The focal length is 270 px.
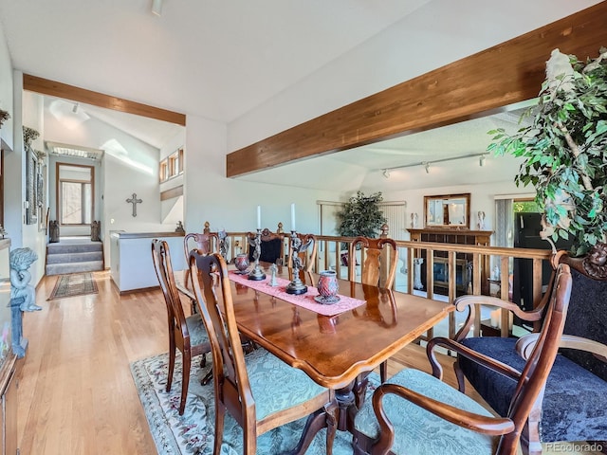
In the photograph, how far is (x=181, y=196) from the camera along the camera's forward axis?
19.2 ft

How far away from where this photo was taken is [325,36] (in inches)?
105

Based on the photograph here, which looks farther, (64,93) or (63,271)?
(63,271)

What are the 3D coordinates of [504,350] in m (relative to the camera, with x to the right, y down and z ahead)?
(1.09, 0.66, 1.49)

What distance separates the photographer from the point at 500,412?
1.22 metres

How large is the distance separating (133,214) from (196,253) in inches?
267

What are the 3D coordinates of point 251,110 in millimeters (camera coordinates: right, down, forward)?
(-819, -1857, 4359)

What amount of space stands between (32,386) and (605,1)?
4307 mm

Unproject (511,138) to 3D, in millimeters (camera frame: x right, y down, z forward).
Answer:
(1096, -467, 1448)

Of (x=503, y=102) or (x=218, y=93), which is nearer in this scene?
(x=503, y=102)

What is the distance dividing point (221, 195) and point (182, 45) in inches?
96.0

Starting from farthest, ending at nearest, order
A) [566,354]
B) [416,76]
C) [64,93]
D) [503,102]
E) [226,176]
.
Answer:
[226,176] → [64,93] → [416,76] → [503,102] → [566,354]

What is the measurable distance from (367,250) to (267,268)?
3.43 ft

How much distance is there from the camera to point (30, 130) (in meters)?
3.76

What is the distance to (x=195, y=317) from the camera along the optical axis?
208 cm

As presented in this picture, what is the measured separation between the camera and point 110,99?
3.98 meters

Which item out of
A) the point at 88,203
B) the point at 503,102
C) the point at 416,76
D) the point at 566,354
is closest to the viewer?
the point at 566,354

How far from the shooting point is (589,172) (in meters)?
1.30

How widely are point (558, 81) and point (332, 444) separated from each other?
2030 mm

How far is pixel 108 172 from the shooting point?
6453 millimetres

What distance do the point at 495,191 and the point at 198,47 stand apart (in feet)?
18.7

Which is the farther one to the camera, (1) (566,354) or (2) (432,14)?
(2) (432,14)

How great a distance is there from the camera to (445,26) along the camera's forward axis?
6.86ft
